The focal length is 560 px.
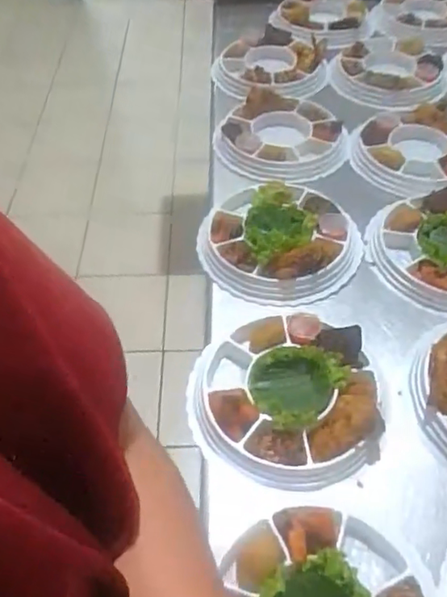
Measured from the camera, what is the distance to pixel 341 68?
1073 mm

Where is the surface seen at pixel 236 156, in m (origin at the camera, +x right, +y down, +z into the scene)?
(0.023, -0.242, 0.944)

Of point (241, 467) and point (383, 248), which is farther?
point (383, 248)

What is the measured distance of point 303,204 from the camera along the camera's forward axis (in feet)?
2.700

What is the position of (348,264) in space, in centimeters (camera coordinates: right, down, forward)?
(16.9, -4.6, 75.2)

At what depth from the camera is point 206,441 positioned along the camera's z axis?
59.6 centimetres

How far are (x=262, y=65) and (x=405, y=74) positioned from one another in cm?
27.7

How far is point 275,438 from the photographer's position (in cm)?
58.3

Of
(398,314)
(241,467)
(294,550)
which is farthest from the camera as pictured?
(398,314)

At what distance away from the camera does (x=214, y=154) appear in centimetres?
94.9

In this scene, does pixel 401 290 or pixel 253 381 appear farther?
pixel 401 290

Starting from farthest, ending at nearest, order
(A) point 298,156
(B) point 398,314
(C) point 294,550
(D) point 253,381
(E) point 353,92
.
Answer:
1. (E) point 353,92
2. (A) point 298,156
3. (B) point 398,314
4. (D) point 253,381
5. (C) point 294,550

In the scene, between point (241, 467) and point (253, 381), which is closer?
point (241, 467)

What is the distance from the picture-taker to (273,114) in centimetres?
98.2

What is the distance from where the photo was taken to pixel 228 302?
743 millimetres

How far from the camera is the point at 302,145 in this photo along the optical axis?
911mm

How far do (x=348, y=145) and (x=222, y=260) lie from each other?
0.316 metres

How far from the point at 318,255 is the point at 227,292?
129mm

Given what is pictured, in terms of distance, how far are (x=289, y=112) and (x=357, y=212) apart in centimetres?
24.5

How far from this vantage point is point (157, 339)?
1.976 m

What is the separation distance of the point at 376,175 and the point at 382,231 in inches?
5.54

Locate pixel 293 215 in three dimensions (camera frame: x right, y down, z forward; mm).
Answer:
(101, -121, 805)

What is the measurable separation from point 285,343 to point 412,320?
0.599 ft
